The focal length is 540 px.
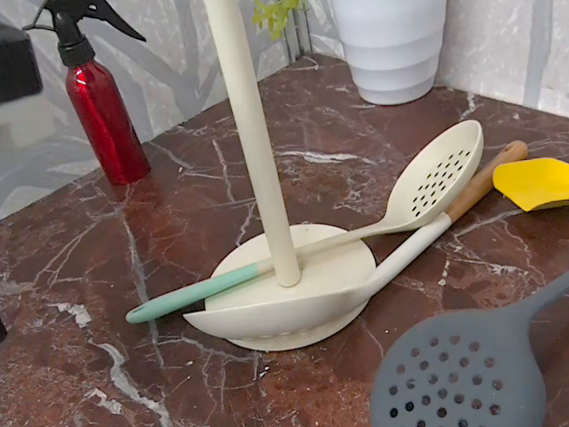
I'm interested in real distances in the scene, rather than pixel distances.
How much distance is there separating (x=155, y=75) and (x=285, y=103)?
0.191 metres

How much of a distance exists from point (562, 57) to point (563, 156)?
12.8 cm

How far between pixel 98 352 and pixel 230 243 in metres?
0.144

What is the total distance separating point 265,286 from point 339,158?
194 mm

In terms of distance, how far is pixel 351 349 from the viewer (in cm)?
37.0

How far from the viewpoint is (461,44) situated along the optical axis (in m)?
0.662

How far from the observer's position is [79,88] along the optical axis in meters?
0.588

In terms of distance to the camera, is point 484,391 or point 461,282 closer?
point 484,391

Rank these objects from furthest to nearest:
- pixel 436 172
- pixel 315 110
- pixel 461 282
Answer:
pixel 315 110, pixel 436 172, pixel 461 282

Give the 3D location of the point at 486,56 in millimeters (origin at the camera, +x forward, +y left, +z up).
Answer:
(640, -236, 164)

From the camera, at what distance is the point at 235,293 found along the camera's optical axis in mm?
439

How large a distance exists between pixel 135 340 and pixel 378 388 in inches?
8.30

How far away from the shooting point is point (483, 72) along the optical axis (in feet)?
2.144

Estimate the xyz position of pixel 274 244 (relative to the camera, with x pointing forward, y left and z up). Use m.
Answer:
(0.415, 0.006, -0.024)

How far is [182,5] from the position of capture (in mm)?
789

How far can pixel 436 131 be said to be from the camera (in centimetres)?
58.1

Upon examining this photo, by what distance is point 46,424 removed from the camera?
38.0 cm

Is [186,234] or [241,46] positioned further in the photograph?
[186,234]

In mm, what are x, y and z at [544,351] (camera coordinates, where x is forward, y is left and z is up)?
(330, -171, -84)

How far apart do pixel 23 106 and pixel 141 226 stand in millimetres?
285

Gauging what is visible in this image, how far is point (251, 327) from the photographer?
1.074 ft

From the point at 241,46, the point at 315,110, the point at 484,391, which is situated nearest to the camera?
the point at 484,391

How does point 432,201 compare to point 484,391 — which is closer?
point 484,391
